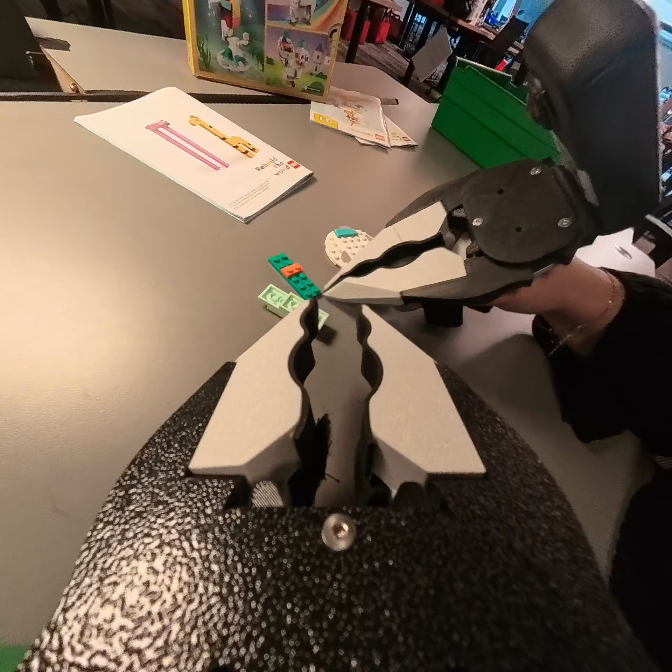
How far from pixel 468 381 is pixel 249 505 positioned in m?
0.204

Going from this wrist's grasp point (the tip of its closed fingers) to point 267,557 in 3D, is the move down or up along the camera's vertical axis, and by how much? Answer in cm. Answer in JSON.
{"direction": "down", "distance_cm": 5.2}

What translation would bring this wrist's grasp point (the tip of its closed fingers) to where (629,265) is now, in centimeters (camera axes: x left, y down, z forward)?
(-51.4, -10.9, 34.2)

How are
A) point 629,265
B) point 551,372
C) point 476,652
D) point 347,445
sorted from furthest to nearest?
point 629,265 > point 551,372 > point 347,445 > point 476,652

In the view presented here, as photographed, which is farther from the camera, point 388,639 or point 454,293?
point 454,293

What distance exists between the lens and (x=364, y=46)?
14.069 ft

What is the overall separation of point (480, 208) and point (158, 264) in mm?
213

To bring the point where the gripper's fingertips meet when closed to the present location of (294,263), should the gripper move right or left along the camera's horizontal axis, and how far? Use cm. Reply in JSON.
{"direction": "left", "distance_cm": 3.4}

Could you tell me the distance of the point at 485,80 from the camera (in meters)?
0.468

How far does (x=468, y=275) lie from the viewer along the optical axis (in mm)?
168

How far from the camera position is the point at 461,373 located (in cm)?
22.7

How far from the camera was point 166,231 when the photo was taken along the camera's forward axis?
0.691 feet

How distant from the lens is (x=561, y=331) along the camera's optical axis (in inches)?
10.06

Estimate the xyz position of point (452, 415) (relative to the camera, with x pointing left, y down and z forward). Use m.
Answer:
(-0.032, 0.022, 0.076)

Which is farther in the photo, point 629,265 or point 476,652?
point 629,265

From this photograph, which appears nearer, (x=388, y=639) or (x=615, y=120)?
(x=388, y=639)

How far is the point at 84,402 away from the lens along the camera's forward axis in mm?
137

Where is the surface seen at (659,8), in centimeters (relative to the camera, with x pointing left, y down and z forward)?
(-457.0, -463.0, 398.7)

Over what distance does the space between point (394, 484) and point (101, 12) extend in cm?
280.9

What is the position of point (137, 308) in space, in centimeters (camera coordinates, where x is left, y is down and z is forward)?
(12.1, -1.7, 17.1)

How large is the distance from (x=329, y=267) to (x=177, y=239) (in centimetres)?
11.9

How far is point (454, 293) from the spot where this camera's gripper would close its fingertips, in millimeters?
73

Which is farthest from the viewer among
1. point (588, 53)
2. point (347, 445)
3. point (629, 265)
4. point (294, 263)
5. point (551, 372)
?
point (629, 265)

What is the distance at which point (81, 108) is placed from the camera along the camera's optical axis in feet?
0.841

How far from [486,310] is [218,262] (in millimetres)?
228

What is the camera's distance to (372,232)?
11.67 inches

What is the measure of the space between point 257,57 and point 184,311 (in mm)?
398
